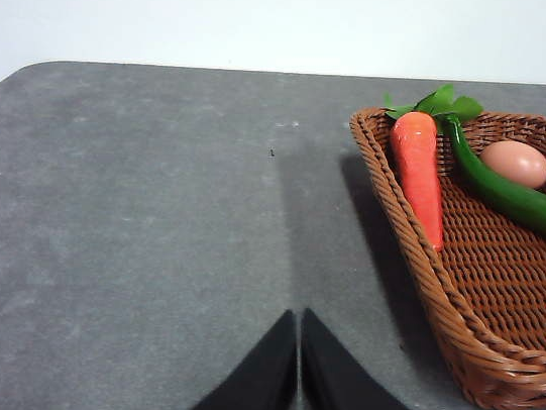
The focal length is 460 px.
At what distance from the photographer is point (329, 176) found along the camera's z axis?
0.439 metres

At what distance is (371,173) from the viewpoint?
322 millimetres

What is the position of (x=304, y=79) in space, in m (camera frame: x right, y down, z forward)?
(0.047, -0.190, 0.692)

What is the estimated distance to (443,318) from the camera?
204 millimetres

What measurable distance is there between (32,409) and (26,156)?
0.287m

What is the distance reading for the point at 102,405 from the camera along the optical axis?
0.755 ft

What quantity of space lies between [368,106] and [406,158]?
26.4cm

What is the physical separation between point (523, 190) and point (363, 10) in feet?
1.379

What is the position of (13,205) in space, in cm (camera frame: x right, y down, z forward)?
(-20.4, 0.1, 37.6)

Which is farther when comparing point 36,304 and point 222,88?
point 222,88

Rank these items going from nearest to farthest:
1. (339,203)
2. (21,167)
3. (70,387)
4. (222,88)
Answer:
1. (70,387)
2. (339,203)
3. (21,167)
4. (222,88)

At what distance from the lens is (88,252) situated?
12.93 inches

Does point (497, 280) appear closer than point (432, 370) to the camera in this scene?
No

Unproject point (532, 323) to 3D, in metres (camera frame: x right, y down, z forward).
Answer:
(0.156, 0.071, 0.267)

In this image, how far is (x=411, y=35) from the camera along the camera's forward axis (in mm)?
690

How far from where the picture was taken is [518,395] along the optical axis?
0.644 feet

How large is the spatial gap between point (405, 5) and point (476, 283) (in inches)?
19.99

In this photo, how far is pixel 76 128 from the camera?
504 millimetres

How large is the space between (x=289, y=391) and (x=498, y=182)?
0.327 meters

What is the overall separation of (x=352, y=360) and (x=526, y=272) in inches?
10.51

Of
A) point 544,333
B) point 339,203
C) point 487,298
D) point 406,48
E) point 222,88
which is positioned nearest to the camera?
point 544,333

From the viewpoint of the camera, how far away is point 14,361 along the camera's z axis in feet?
0.824
